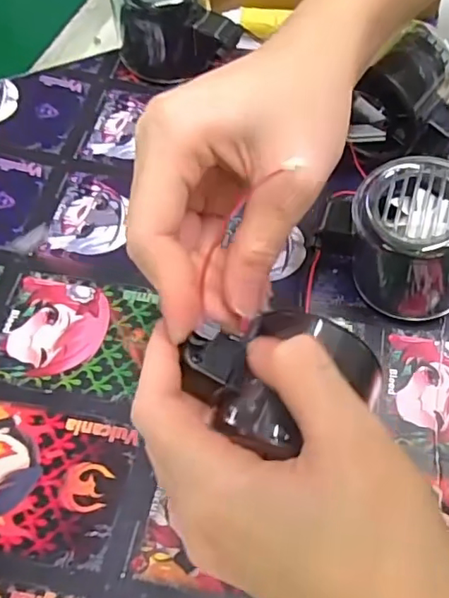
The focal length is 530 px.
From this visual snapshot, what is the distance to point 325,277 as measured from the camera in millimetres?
270

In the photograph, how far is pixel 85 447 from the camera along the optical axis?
0.238m

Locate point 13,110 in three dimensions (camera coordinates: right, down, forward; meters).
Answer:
(-0.122, -0.112, 0.329)

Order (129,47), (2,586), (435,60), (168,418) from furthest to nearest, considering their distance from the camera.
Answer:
(129,47), (435,60), (2,586), (168,418)

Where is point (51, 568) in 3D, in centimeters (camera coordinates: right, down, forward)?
(-6.5, 10.4, 21.6)

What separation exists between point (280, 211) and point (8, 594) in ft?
0.579

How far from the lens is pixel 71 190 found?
1.000ft

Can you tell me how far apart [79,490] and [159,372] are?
0.274ft

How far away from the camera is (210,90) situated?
170 millimetres

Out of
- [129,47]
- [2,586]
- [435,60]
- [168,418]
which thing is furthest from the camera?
[129,47]

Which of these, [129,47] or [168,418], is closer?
[168,418]

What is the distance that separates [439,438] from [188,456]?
0.416 feet

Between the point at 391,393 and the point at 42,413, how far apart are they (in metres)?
0.156

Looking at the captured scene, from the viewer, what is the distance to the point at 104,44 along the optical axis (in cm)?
36.3

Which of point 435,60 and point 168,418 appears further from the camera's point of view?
point 435,60

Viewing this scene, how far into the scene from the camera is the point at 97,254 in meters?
0.285

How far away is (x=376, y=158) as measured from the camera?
0.295 metres

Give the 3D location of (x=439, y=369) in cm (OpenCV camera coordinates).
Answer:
(10.1, 3.3, 23.7)

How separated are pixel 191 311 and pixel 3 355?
0.121 m

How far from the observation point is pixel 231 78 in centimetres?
18.0

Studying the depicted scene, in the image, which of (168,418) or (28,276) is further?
(28,276)

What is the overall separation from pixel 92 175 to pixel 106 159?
1.5cm

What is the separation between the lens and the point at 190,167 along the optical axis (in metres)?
0.170
